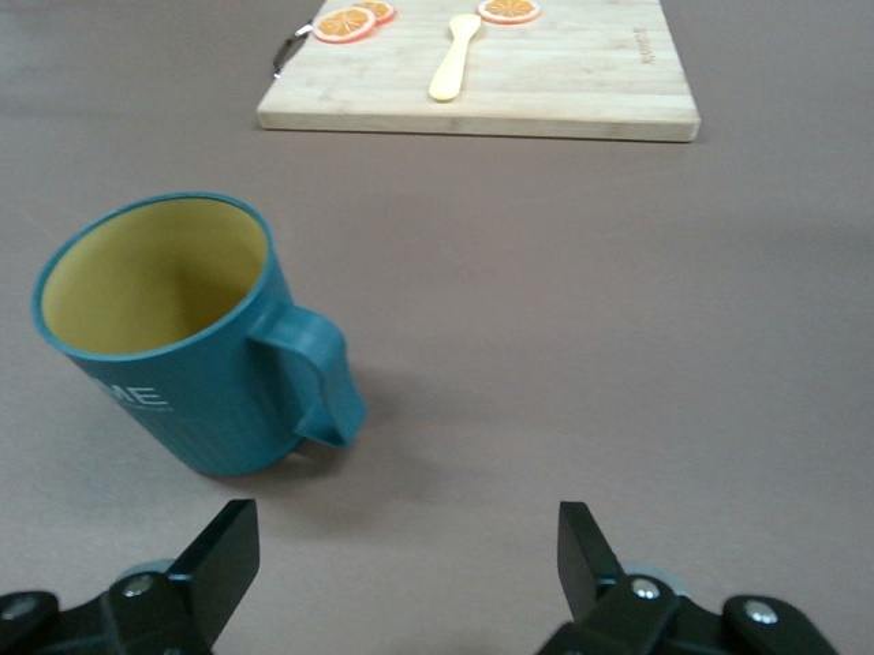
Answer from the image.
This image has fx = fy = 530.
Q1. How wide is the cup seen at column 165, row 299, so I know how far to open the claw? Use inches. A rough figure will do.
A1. About 3 in, judging by the image.

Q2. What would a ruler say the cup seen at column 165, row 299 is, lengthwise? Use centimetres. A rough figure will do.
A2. I'd say 12 cm.

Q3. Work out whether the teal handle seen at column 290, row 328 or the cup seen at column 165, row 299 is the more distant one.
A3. The farther one is the cup.

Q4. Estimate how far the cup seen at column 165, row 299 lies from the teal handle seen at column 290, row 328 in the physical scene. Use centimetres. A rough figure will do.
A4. It comes to 9 cm.

